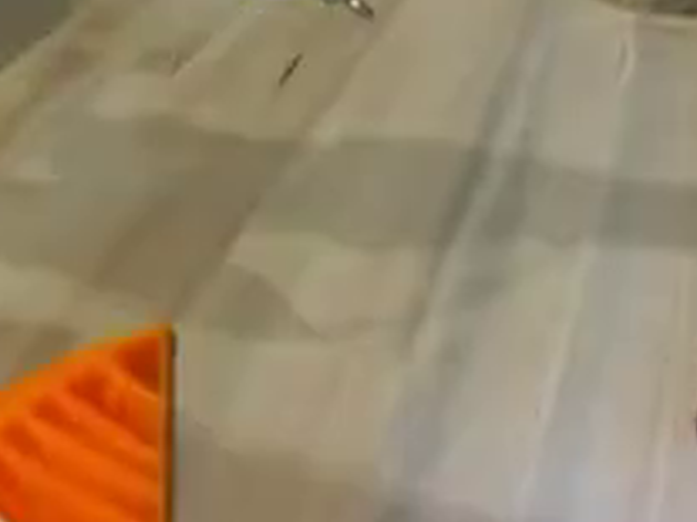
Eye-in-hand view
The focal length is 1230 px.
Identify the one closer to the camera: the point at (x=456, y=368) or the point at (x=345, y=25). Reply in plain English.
Checking the point at (x=456, y=368) against the point at (x=345, y=25), the one with less depth is the point at (x=456, y=368).

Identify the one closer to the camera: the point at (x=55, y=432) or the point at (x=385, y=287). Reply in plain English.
Checking the point at (x=55, y=432) against the point at (x=385, y=287), the one with less depth is the point at (x=55, y=432).

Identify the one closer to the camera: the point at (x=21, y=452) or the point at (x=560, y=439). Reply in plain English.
Checking the point at (x=21, y=452) against the point at (x=560, y=439), the one with less depth is the point at (x=21, y=452).

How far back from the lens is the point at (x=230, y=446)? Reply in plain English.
The distance from the camera to the point at (x=230, y=446) is 0.424 m.

